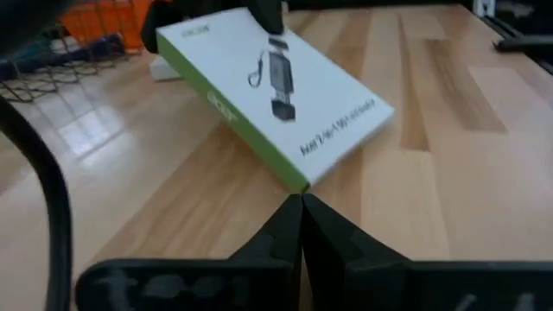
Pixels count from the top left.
- Tell me the distance from the viewpoint to the white box @ (x=298, y=108). A rough figure will do. Reply in plain English.
- 15 cm, roughly.
- Up or down, in the image from the gripper's camera, to point the fingers at the white box @ (x=298, y=108)? Reply in plain English.
- Shift up.
